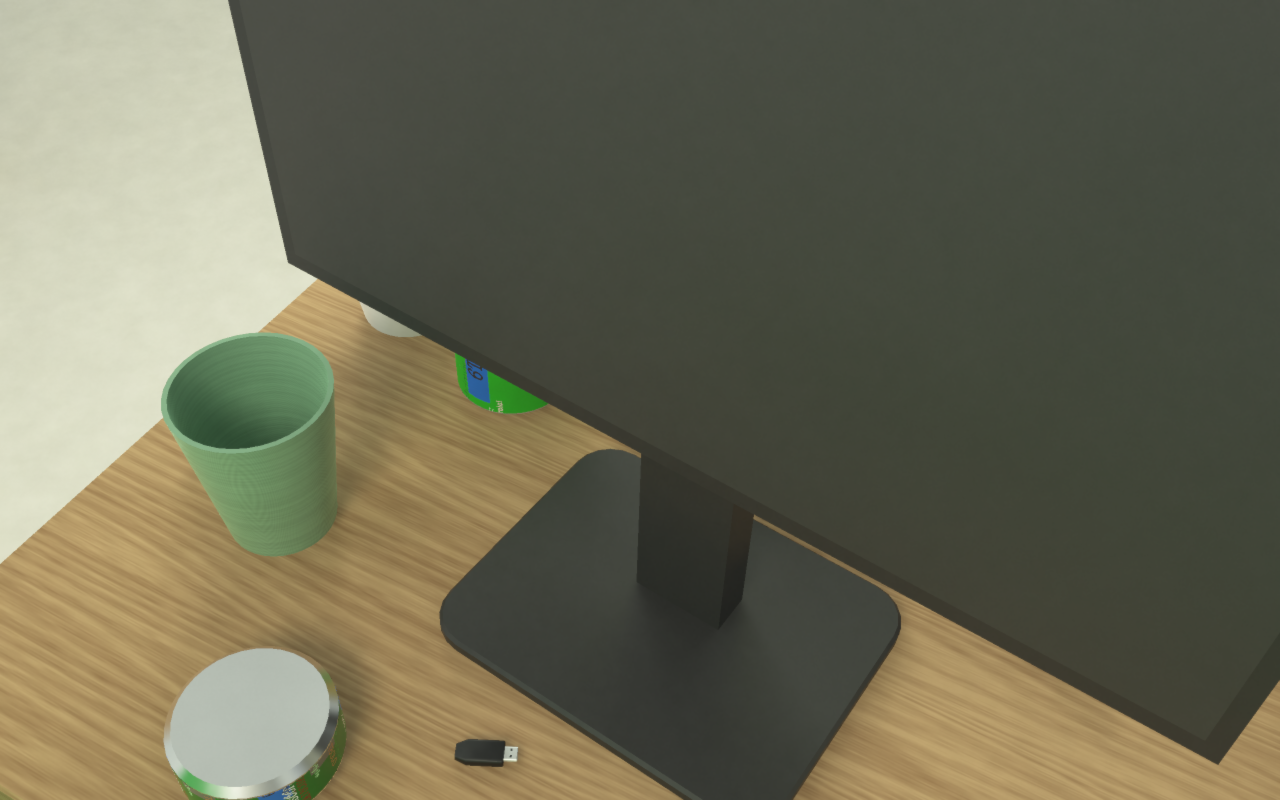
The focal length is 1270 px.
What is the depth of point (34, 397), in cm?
201.4
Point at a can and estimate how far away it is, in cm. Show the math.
Pixel: (256, 728)
Opposite edges: (165, 722), (345, 722)
Apparent size = 345 − 165 = 180 px
Physical size ≈ 8.7 cm
Depth = focal length × physical size / apparent size = 1270 × 8.7 / 180 = 61.4 cm
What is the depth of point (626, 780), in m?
0.650
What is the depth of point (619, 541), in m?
0.742
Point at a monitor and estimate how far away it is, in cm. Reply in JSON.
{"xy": [826, 337], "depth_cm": 50.2}
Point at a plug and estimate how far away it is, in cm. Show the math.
Pixel: (485, 753)
Opposite edges: (455, 751), (517, 754)
Apparent size = √((517 − 455)² + (754 − 751)²) = 62 px
Physical size ≈ 3.2 cm
Depth = focal length × physical size / apparent size = 1270 × 3.2 / 62 = 65.5 cm
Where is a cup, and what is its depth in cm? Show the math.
Pixel: (254, 411)
Opposite edges: (216, 341), (328, 530)
Apparent size = √((328 − 216)² + (530 − 341)²) = 220 px
Physical size ≈ 12.5 cm
Depth = focal length × physical size / apparent size = 1270 × 12.5 / 220 = 72.2 cm
